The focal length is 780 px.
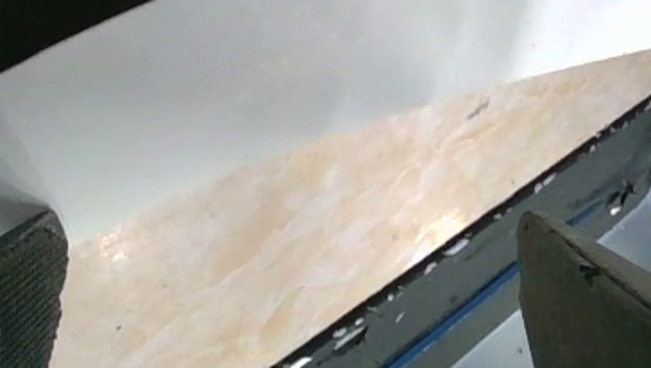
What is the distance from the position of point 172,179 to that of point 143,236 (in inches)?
1.10

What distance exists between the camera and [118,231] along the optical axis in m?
0.176

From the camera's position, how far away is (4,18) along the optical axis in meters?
0.120

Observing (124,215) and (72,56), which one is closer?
(72,56)

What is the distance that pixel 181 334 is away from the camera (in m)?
0.227

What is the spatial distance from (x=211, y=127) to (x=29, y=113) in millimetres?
38

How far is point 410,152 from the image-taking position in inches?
10.15

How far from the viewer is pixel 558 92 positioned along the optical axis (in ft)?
1.047

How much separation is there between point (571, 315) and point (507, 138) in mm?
195

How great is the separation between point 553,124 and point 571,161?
0.056 m

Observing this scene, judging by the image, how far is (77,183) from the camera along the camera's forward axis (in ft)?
0.487

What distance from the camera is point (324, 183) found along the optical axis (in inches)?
9.05

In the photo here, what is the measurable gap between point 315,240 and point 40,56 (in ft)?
0.446

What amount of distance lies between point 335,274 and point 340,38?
0.136m

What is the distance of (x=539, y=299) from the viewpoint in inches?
5.38

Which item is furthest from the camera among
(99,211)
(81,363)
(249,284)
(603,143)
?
(603,143)

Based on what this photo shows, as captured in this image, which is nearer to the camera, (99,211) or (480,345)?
(99,211)

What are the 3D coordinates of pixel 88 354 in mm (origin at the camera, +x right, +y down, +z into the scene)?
(-61, 44, 199)

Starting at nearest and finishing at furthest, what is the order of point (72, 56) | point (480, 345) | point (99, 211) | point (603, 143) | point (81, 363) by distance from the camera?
point (72, 56) → point (99, 211) → point (81, 363) → point (603, 143) → point (480, 345)

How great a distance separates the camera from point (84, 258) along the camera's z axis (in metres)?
0.174

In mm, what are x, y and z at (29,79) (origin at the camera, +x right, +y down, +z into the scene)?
(-50, -18, 128)

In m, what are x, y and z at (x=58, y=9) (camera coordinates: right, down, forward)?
(-0.045, -0.029, 0.126)
